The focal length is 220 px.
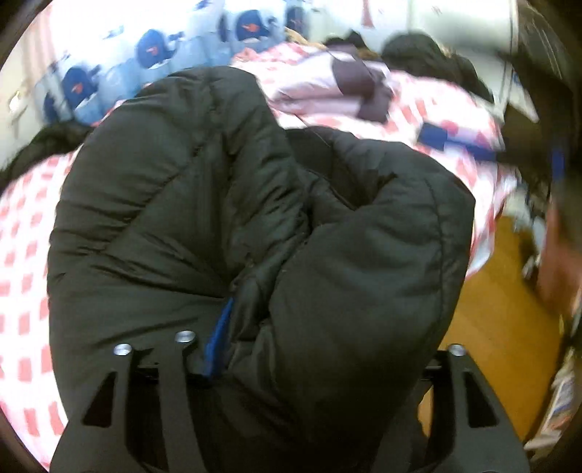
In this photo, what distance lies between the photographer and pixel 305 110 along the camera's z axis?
1.326 ft

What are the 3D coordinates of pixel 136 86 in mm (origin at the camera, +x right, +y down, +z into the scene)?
(-692, -681, 660)

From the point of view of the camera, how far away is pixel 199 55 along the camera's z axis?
0.755 meters

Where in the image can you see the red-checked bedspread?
(22,254)

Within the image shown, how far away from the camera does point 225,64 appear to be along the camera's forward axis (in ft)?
2.885

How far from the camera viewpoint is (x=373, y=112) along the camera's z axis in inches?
14.26

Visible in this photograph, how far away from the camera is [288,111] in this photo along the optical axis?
1.377ft

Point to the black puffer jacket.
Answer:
(255,218)

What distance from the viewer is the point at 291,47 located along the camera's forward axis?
794mm

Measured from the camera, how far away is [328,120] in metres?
0.376

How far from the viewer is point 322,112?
1.291ft

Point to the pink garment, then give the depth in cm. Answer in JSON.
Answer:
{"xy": [320, 94], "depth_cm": 39.1}
